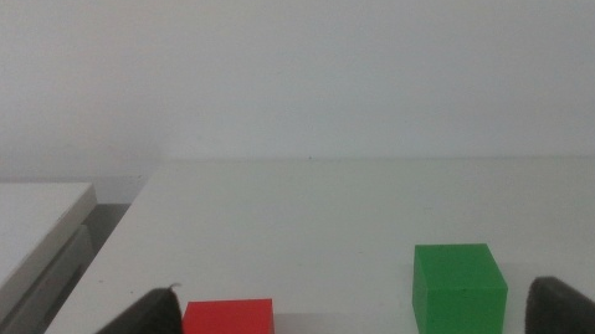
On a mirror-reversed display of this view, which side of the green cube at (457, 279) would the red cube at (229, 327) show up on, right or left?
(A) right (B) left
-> A
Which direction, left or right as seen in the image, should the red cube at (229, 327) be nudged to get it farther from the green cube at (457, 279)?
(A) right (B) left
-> B
